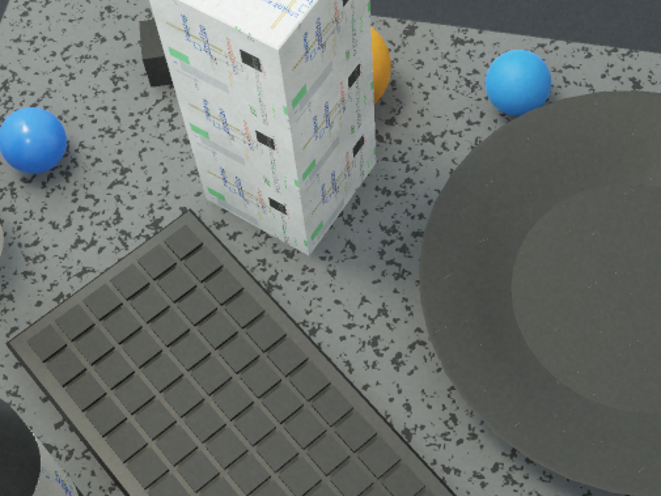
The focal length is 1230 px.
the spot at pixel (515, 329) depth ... 26.9 inches.
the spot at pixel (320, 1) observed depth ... 21.8 inches.
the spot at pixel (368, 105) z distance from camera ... 26.8 inches.
